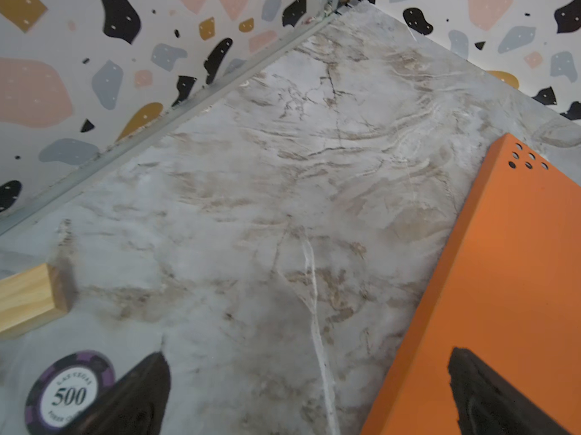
**If this image were rotated 180 degrees, which side of the gripper would the poker chip seen at (67, 393) be on, left or right?**
right

**Would the poker chip seen at (67, 393) be cut away before the middle if you cropped the photo bit by bit from its left side?**
yes

